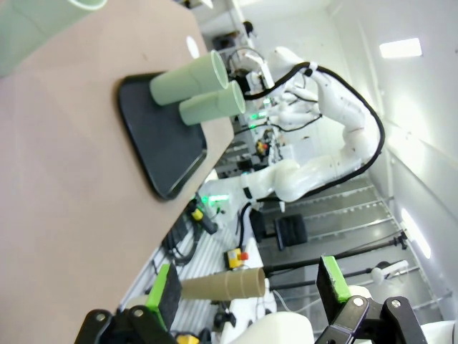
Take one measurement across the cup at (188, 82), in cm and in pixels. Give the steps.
Real size ≈ 17.9 cm
Endpoints: (153, 99), (225, 66)
Apparent size = √((225 − 153)² + (99 − 66)²) = 79 px
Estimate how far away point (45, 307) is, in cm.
21.5
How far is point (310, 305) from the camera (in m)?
2.955
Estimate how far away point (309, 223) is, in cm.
419.9
